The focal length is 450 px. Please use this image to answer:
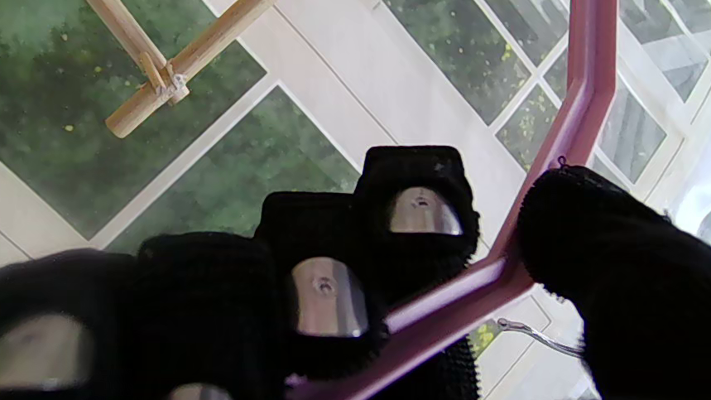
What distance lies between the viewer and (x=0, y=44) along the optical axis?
31.7 cm

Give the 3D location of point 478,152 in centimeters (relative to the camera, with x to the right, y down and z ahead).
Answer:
(12.1, -4.8, 47.0)

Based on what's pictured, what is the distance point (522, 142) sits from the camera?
48.7 centimetres

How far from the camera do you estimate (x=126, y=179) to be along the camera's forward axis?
0.367m

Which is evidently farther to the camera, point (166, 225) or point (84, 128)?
point (166, 225)

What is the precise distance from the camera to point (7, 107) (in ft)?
1.072

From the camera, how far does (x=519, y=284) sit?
0.334 ft

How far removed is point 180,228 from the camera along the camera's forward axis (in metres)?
0.389

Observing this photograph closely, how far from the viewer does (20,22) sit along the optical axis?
0.320 metres

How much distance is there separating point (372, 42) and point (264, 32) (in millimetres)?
103

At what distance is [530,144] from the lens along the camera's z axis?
491 mm

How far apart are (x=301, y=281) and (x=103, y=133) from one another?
13.78 inches

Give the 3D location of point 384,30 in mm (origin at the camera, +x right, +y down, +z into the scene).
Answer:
(26, -161, 424)

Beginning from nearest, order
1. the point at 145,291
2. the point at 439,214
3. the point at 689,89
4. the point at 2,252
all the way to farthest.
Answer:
the point at 145,291 < the point at 439,214 < the point at 2,252 < the point at 689,89

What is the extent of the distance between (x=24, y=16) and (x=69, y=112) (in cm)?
8.2

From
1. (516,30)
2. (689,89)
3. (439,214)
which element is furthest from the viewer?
(689,89)

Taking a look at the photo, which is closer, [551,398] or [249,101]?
[249,101]

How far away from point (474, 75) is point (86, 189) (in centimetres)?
37.9

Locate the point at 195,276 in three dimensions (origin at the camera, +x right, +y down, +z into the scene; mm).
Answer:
(-24, 11, 66)

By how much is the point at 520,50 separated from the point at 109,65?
39.9cm

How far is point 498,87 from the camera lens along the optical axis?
47.3cm

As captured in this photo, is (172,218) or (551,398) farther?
(551,398)

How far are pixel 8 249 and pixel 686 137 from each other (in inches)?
30.23
